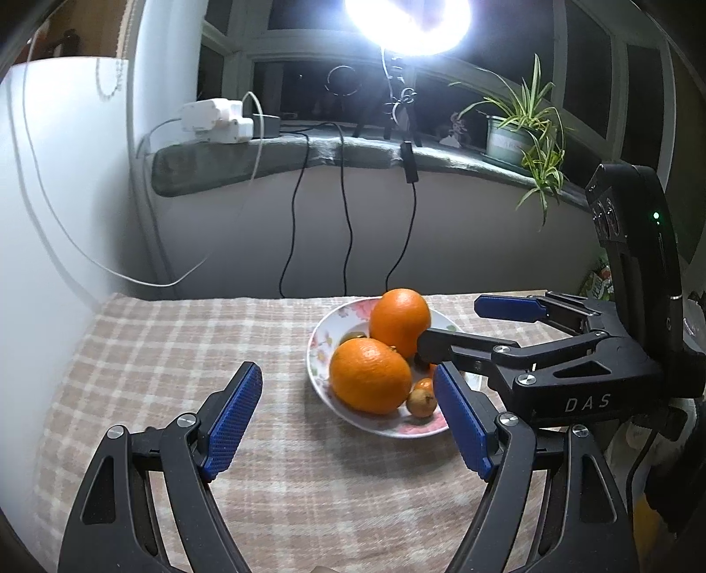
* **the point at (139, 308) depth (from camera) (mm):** 306
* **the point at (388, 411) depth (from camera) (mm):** 204
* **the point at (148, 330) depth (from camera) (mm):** 281
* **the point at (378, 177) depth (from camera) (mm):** 413
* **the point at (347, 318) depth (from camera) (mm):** 305
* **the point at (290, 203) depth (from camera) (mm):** 422
